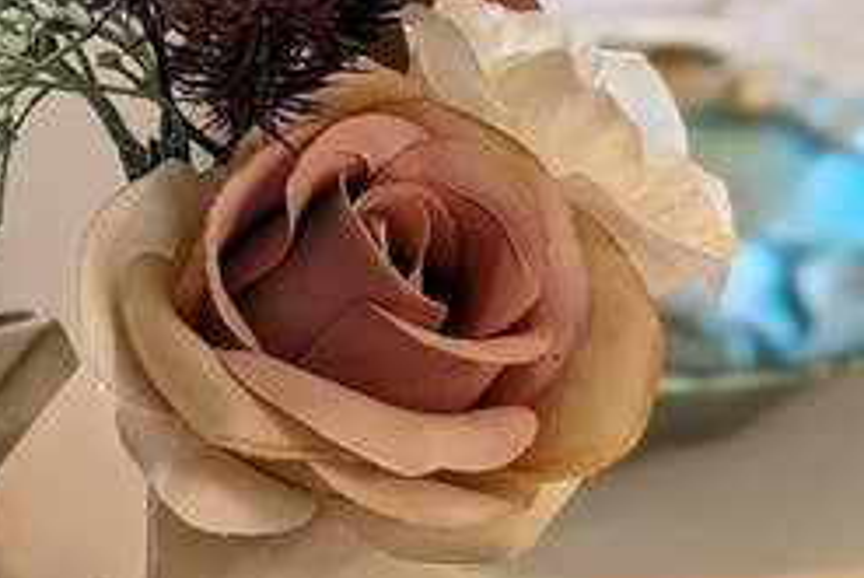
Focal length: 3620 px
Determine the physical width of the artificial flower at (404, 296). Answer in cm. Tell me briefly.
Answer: Probably around 10.2 cm.
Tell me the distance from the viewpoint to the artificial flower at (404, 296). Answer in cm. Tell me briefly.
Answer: The camera is 58.7 cm from the artificial flower at (404, 296).
